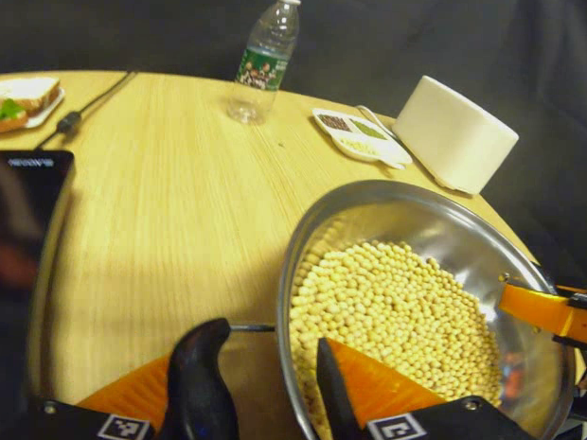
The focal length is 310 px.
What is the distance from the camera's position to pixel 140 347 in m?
0.145

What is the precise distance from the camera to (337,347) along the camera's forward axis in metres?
0.138

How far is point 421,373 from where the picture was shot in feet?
0.613

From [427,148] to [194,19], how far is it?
1.605ft

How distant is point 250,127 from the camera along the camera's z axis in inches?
16.07

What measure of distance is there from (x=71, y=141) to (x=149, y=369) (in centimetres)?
28.5

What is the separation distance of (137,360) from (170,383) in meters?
0.061

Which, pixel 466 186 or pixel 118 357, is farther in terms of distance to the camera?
pixel 466 186

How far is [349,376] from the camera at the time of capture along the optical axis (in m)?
0.111

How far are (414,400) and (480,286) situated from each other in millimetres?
239

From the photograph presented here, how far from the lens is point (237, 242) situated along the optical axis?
0.775 ft

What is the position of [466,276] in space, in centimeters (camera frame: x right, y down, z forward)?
(18.4, 6.8, 27.8)

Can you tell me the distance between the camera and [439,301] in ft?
0.819

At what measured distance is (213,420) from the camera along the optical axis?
0.081m

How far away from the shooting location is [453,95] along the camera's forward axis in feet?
1.440

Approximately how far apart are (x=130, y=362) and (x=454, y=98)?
0.585 meters

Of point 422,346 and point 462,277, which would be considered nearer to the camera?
point 422,346

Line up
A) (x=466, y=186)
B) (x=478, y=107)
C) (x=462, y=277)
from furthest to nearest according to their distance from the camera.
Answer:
(x=466, y=186) > (x=478, y=107) > (x=462, y=277)

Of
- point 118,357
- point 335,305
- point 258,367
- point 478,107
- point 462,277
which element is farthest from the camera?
point 478,107

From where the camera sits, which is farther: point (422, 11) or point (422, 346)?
point (422, 11)

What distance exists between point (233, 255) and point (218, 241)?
18 mm

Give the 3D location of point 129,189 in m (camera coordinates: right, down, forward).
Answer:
(-0.142, -0.030, 0.234)

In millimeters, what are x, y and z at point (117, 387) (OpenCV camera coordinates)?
(-65, 75, 85)
